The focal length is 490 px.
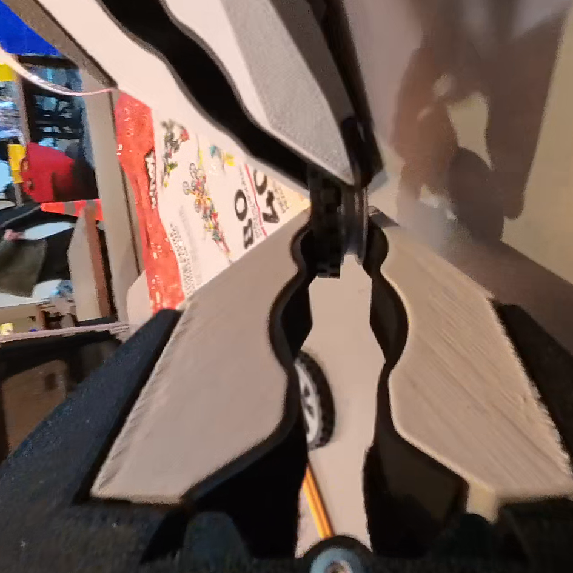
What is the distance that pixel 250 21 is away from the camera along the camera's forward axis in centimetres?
9.0

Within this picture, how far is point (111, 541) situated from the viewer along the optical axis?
2.47 inches

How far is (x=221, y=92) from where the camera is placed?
0.119 meters

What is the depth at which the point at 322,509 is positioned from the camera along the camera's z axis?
0.791 ft

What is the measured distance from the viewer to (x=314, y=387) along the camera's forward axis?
0.223m

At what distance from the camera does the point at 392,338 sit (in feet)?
0.331

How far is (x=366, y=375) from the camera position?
0.645 feet

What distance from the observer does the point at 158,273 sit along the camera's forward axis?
17.77 inches
